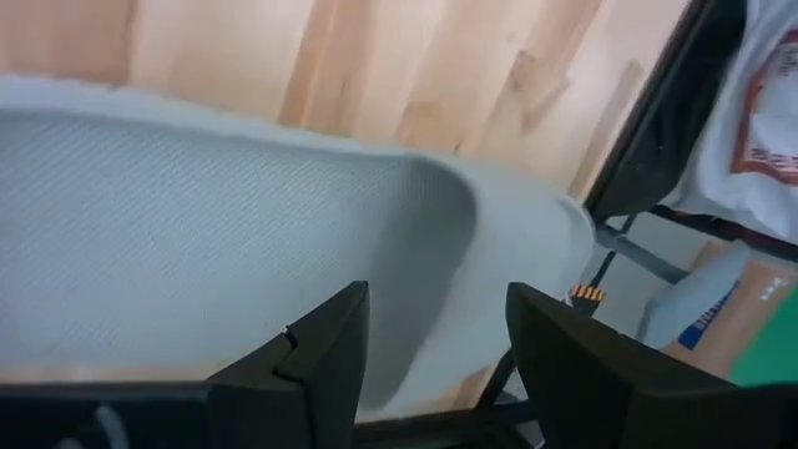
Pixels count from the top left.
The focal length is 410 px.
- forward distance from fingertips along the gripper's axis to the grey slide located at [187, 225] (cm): 2.3
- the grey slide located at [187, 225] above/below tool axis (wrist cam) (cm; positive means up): 1.3
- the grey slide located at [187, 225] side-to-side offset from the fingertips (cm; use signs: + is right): -7.9
